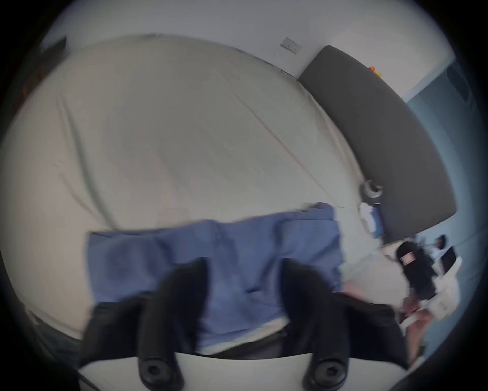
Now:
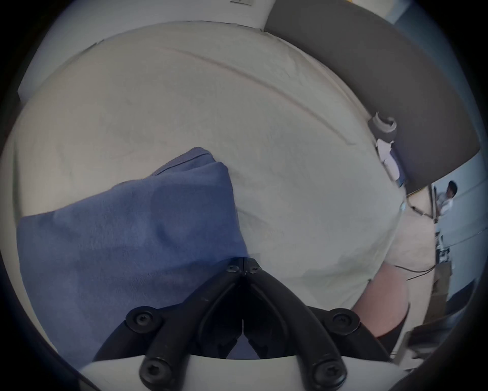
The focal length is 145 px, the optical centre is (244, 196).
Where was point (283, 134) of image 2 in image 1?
[305, 200]
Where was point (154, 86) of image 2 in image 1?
[244, 149]
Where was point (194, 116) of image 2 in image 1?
[269, 183]
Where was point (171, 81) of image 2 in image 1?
[253, 148]
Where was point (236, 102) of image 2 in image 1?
[286, 177]
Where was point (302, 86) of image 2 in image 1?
[319, 162]
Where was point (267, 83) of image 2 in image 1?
[301, 161]
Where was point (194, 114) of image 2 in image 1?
[269, 182]
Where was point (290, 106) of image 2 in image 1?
[310, 181]
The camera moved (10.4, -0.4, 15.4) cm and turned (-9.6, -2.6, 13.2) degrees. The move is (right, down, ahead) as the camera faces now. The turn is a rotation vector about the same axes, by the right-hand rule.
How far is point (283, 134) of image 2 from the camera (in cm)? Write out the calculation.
In image 1: (305, 200)
Lens distortion: too large to triangulate
Depth ≈ 15.8 cm
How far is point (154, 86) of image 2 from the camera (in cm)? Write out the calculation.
In image 1: (244, 149)
Lens distortion: too large to triangulate
Depth ≈ 13.1 cm
